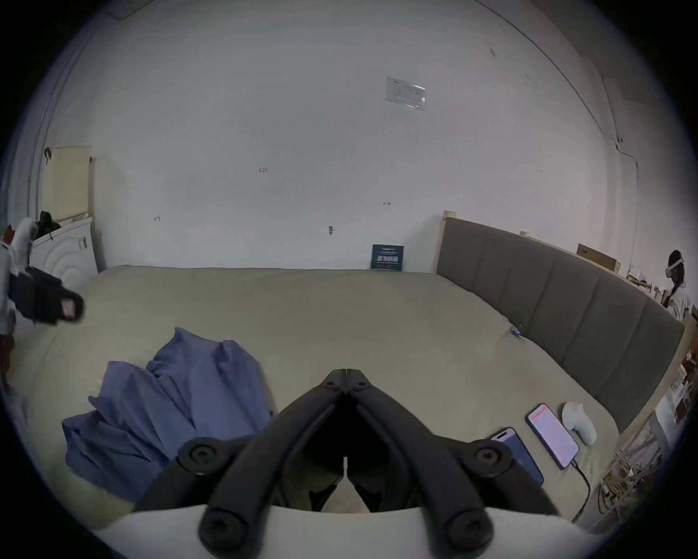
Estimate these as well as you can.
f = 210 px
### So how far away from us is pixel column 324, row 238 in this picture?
Maybe 100.1 cm.

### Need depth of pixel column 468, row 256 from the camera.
It's about 80.1 cm away.

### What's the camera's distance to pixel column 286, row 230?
It's roughly 94.9 cm from the lens.

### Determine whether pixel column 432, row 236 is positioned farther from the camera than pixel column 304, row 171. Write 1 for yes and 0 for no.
1

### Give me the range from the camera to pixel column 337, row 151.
It's about 85.1 cm away.

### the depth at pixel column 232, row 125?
The camera is 69.6 cm from pixel column 232, row 125.

